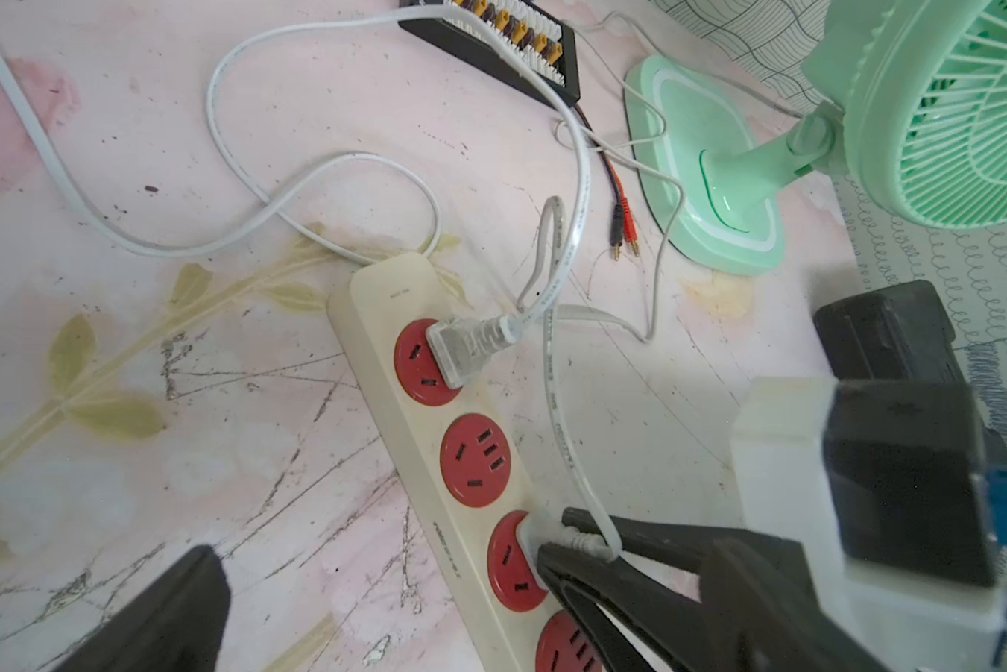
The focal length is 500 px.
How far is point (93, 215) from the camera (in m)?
0.192
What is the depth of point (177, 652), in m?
0.080
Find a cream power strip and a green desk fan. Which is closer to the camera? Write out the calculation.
Cream power strip: pixel (468, 483), depth ≈ 21.7 cm
Green desk fan: pixel (999, 61), depth ≈ 26.0 cm
Depths: 21.7 < 26.0
Closer: cream power strip
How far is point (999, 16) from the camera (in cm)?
24.8
